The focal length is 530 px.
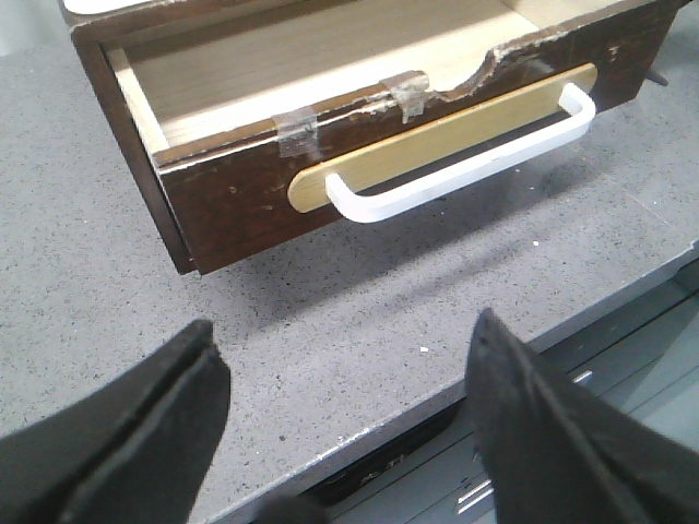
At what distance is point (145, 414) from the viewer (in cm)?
8.0

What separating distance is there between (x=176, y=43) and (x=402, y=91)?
0.229 m

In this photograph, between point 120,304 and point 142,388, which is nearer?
point 142,388

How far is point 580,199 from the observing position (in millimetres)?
466

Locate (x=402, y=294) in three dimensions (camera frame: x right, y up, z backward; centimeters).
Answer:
(4.0, -4.3, -41.0)

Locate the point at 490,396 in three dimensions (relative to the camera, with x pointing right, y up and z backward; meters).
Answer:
(0.027, -0.031, -0.104)

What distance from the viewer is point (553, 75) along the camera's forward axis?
30.5cm

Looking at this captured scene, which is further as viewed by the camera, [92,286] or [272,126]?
[92,286]

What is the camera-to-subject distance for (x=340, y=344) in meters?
0.384

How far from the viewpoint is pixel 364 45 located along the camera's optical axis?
1.343ft

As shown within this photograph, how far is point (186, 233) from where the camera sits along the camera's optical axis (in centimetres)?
25.8

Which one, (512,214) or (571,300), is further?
(512,214)

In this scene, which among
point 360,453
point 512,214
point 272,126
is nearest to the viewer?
point 272,126

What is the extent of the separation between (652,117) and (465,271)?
0.277 m

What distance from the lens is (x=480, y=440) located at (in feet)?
0.352

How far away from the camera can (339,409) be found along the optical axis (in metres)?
0.354

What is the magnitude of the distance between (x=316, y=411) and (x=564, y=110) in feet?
0.808

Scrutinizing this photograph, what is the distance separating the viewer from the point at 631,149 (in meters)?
0.506

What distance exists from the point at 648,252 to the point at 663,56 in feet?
0.980

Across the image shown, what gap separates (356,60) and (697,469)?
0.371m

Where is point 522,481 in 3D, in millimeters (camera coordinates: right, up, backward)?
(29, -41, -90)

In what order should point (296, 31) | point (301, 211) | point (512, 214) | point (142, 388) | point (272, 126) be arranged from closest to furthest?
point (142, 388)
point (272, 126)
point (301, 211)
point (296, 31)
point (512, 214)

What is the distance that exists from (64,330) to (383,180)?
275 mm
